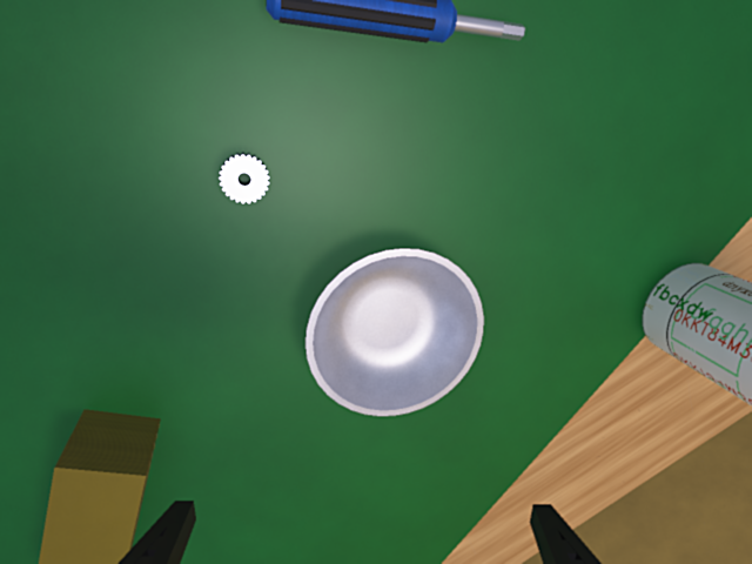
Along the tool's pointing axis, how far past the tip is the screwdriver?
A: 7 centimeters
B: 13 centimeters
B
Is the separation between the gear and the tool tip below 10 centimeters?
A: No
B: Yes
A
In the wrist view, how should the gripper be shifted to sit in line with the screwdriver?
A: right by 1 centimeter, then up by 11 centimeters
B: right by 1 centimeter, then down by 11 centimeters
A
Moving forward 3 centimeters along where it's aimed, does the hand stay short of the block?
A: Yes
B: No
A
